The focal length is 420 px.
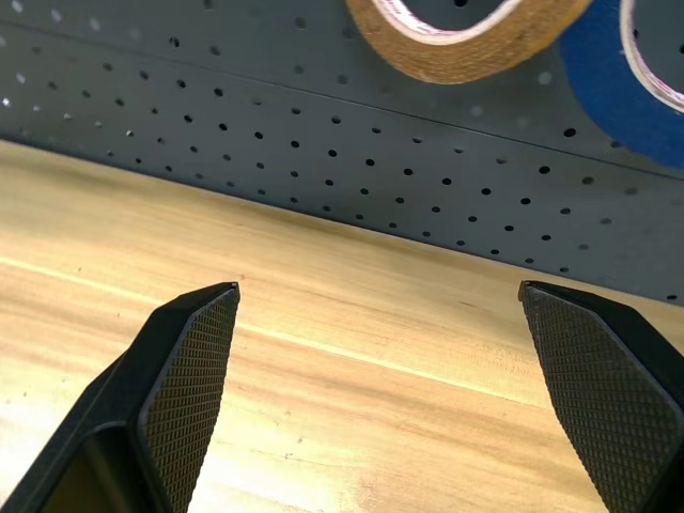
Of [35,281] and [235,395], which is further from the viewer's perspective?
[35,281]

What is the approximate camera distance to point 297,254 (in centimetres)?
28.5

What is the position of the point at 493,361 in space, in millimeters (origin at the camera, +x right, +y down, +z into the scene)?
(93, 62, 248)

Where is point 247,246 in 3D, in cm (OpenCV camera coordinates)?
(-6.0, -0.7, 28.5)

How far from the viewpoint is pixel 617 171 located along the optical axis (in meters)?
0.230

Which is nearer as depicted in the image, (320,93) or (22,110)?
(320,93)

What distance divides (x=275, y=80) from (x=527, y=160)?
150 millimetres

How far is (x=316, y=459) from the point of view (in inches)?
7.92

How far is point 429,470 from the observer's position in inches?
8.01

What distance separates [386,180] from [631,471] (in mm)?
221

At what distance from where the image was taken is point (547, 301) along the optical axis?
0.304ft

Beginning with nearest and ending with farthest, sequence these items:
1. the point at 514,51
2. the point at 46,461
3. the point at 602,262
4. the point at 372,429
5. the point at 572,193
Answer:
the point at 46,461
the point at 514,51
the point at 372,429
the point at 572,193
the point at 602,262

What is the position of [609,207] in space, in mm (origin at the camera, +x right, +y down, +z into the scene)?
(164, -29, 250)

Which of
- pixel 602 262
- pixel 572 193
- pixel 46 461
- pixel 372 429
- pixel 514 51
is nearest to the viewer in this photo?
pixel 46 461

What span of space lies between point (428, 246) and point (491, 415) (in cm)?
12.3

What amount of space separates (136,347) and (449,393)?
0.197 metres

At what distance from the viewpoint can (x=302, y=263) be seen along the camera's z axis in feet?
0.920

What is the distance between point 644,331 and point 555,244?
0.232m

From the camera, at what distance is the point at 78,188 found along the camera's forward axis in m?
0.303

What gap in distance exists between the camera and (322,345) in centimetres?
24.0

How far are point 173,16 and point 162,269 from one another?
14.4 centimetres

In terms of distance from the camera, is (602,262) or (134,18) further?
(602,262)

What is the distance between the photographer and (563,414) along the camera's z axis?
0.084 metres
